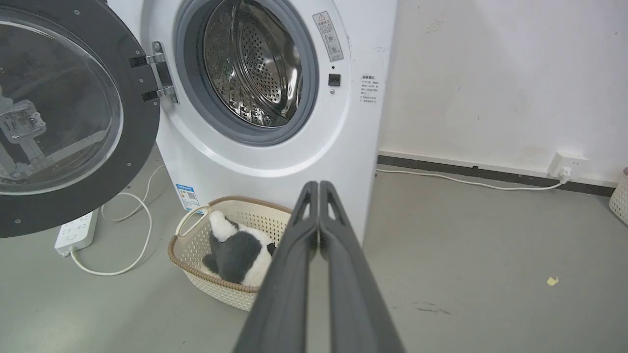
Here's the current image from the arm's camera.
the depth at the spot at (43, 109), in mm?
About 369 millimetres from the camera.
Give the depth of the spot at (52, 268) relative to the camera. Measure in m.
It's roughly 0.671 metres from the lens.
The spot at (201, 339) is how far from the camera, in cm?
The depth is 51.9 centimetres.
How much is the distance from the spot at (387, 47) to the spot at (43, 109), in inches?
About 22.2 inches apart.
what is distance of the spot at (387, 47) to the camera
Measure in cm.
It's 38.5 centimetres away.
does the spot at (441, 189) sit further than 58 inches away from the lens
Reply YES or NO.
NO
